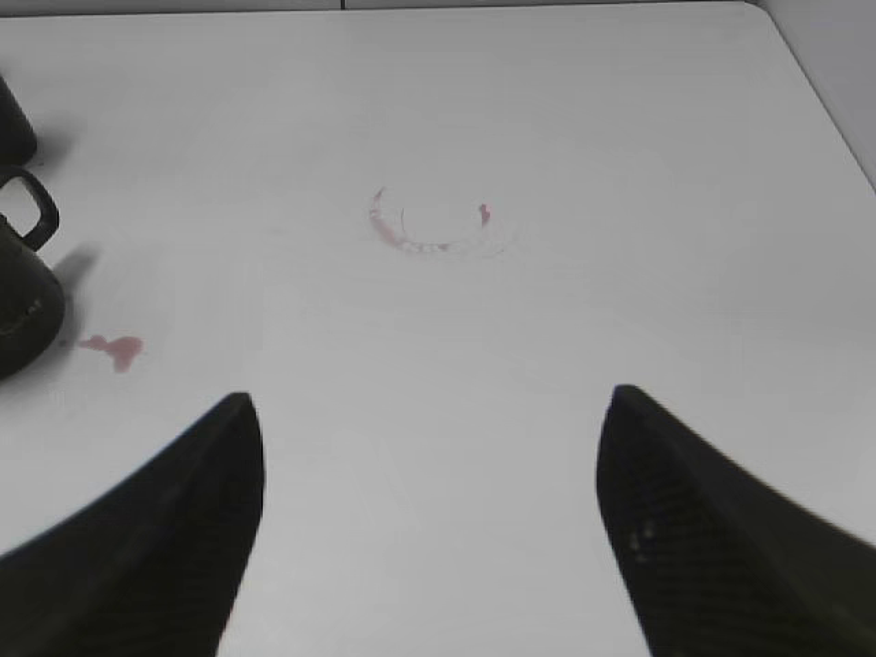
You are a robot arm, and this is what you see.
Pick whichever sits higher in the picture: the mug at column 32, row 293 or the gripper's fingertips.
the mug at column 32, row 293
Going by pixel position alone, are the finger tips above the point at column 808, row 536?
yes
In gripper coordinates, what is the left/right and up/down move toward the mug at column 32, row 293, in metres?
0.216 meters left, then 0.076 meters down
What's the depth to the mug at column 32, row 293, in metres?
0.372 meters
